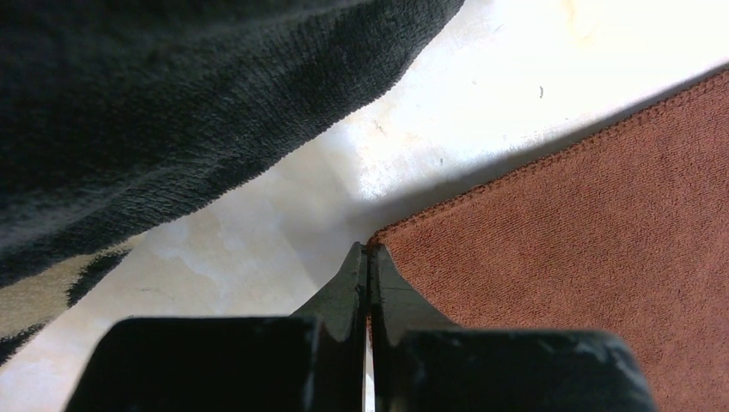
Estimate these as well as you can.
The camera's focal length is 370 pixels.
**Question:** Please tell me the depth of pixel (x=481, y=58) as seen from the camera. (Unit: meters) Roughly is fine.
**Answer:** 0.15 m.

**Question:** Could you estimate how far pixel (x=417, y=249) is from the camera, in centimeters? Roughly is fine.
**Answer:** 16 cm.

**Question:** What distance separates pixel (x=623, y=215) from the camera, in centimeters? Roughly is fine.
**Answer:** 17 cm.

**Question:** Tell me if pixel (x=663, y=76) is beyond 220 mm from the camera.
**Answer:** No.

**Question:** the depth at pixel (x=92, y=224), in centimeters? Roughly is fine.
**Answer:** 9 cm.

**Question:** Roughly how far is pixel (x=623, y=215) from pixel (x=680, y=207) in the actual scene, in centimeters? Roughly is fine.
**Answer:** 3 cm.

